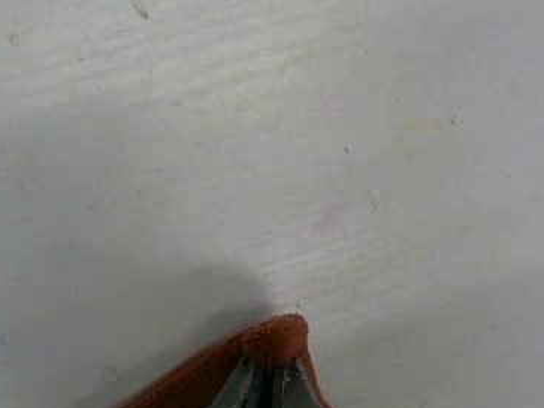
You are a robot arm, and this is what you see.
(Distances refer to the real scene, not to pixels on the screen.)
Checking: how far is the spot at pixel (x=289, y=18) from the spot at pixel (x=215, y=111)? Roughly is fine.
3cm.
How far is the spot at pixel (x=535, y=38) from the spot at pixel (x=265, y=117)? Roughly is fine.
9cm.
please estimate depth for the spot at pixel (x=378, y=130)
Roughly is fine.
17cm.
